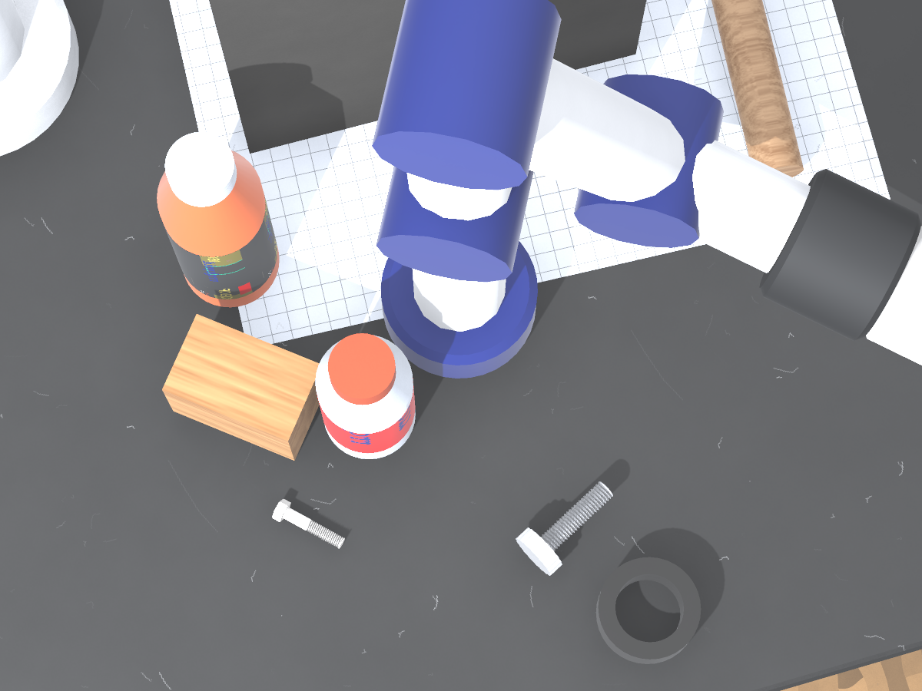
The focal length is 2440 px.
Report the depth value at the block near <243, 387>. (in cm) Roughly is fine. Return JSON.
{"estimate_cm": 114}
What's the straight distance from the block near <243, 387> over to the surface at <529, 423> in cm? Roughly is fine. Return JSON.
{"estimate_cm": 14}
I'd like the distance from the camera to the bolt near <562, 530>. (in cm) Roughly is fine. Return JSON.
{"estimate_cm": 115}
